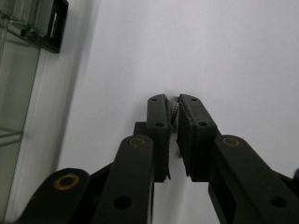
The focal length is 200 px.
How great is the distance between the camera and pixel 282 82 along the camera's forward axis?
11.1 centimetres

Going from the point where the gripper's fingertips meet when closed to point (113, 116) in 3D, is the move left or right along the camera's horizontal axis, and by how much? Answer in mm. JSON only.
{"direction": "left", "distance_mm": 34}

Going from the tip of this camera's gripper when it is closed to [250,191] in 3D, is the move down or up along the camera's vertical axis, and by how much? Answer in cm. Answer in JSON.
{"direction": "down", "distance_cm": 1.7}

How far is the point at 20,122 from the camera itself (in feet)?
0.357

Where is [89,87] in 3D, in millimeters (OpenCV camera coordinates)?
(-32, -13, 110)

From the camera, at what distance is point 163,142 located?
0.073 meters

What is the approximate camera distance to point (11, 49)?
10.9 cm

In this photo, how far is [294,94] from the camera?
0.366 ft

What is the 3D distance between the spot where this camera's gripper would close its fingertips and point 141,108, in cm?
2.0

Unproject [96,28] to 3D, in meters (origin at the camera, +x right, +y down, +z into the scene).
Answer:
(-0.028, -0.045, 0.110)

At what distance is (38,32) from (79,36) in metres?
0.027

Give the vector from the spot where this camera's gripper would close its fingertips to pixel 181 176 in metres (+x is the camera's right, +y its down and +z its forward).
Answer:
(0.003, 0.034, 0.001)

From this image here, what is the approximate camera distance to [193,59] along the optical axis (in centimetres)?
11.1

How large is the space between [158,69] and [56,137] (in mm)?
66

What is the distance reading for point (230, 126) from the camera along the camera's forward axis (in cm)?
11.1

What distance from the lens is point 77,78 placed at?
11.0cm

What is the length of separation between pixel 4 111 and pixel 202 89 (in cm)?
10.6

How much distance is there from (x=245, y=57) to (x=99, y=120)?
0.288 ft

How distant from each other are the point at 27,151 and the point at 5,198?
0.089ft

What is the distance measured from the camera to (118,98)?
11.0 centimetres

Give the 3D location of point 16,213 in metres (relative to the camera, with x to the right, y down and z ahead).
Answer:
(-0.071, 0.054, 0.111)
